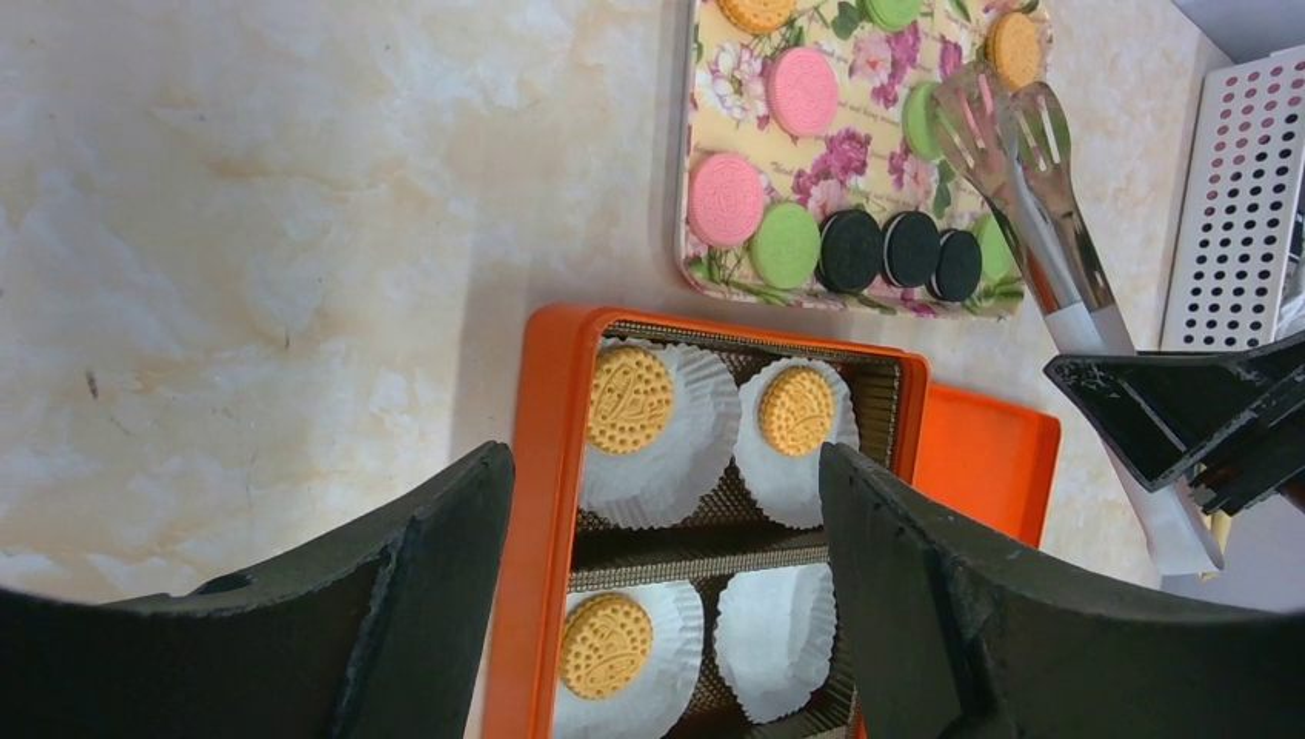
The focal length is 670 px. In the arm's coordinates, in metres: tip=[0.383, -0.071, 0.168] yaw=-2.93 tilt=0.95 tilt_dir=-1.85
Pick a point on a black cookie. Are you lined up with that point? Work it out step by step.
Black cookie: at (850, 265)
Spot straight below the gripper: (463, 393)
Gap right in the picture ≈ 0.209 m
Gap up in the picture ≈ 0.060 m
Picture right, in the arm's axes = (cos(yaw), sin(yaw)) = (cos(-2.93), sin(-2.93)) = (-0.978, -0.210)
Picture up, in the arm's axes = (-sin(yaw), cos(yaw)) = (0.210, -0.978)
Move = gap right × picture right + gap up × picture up = 0.209 × (-0.978, -0.210) + 0.060 × (0.210, -0.978) = (-0.192, -0.103) m
Target = tip + move = (0.383, -0.071) + (-0.192, -0.103) = (0.191, -0.174) m
Length of the move = √((-0.192)² + (-0.103)²) = 0.218 m
Lined up (within 0.02 m)? 0.218 ≥ 0.02, so no
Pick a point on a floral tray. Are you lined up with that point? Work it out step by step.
Floral tray: at (854, 168)
Spot straight below the gripper: (463, 393)
Gap right in the picture ≈ 0.220 m
Gap up in the picture ≈ 0.116 m
Picture right, in the arm's axes = (cos(yaw), sin(yaw)) = (cos(-2.93), sin(-2.93)) = (-0.978, -0.210)
Picture up, in the arm's axes = (-sin(yaw), cos(yaw)) = (0.210, -0.978)
Move = gap right × picture right + gap up × picture up = 0.220 × (-0.978, -0.210) + 0.116 × (0.210, -0.978) = (-0.191, -0.160) m
Target = tip + move = (0.383, -0.071) + (-0.191, -0.160) = (0.192, -0.231) m
Length of the move = √((-0.191)² + (-0.160)²) = 0.249 m
Lined up (within 0.02 m)? 0.249 ≥ 0.02, so no
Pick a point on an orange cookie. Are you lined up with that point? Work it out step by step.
Orange cookie: at (1013, 37)
Spot straight below the gripper: (463, 393)
Gap right in the picture ≈ 0.357 m
Gap up in the picture ≈ 0.217 m
Picture right, in the arm's axes = (cos(yaw), sin(yaw)) = (cos(-2.93), sin(-2.93)) = (-0.978, -0.210)
Picture up, in the arm's axes = (-sin(yaw), cos(yaw)) = (0.210, -0.978)
Move = gap right × picture right + gap up × picture up = 0.357 × (-0.978, -0.210) + 0.217 × (0.210, -0.978) = (-0.304, -0.287) m
Target = tip + move = (0.383, -0.071) + (-0.304, -0.287) = (0.079, -0.358) m
Length of the move = √((-0.304)² + (-0.287)²) = 0.418 m
Lined up (within 0.02 m)? 0.418 ≥ 0.02, so no
